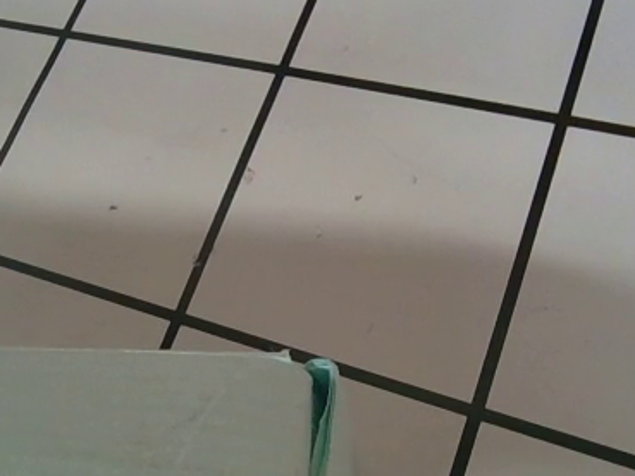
Taking depth into account, the spot at (529,45) and the spot at (331,122) are 7.2 cm apart.
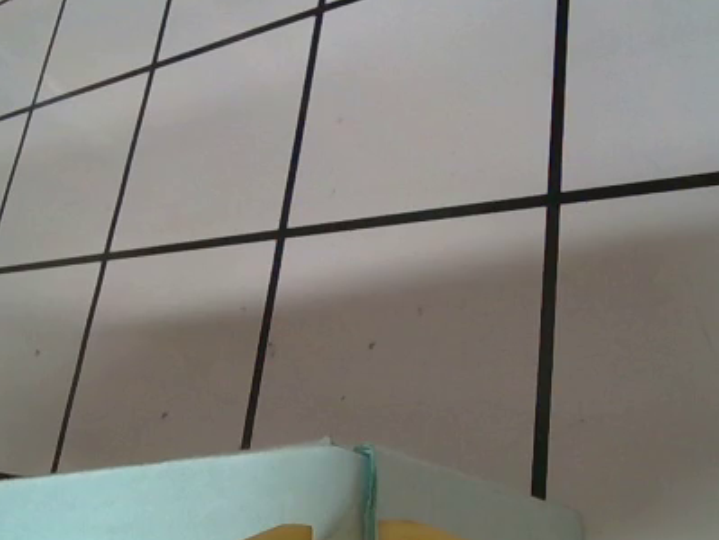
Taking depth into account, the spot at (487,420) and the spot at (418,231) are 6.6 cm apart.
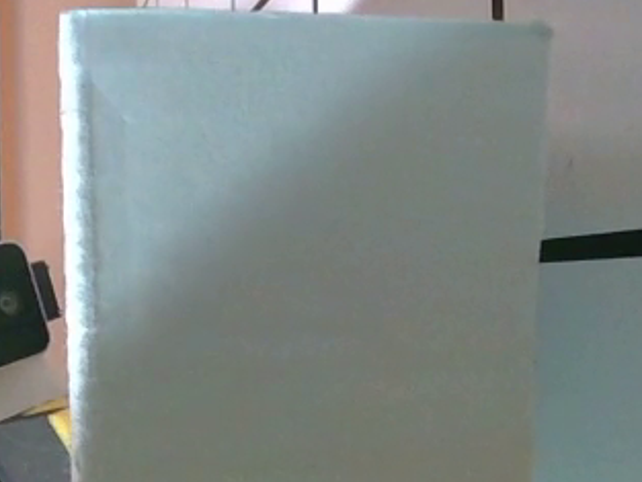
Taking depth into account, the spot at (517,136) and the spot at (466,58) are 0.8 cm apart.
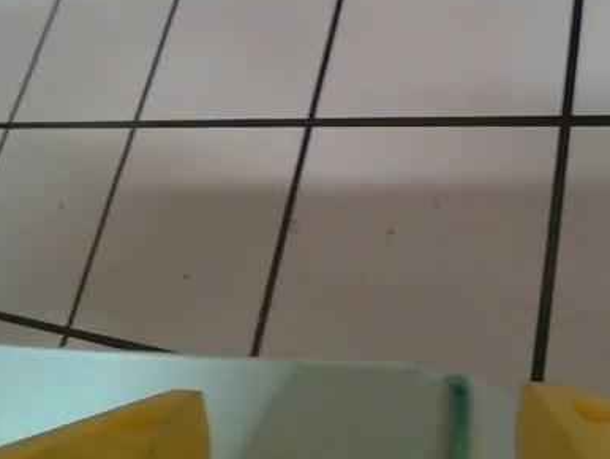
Taking depth into account, the spot at (154,11) and the spot at (95,421) are 28.6 cm apart.
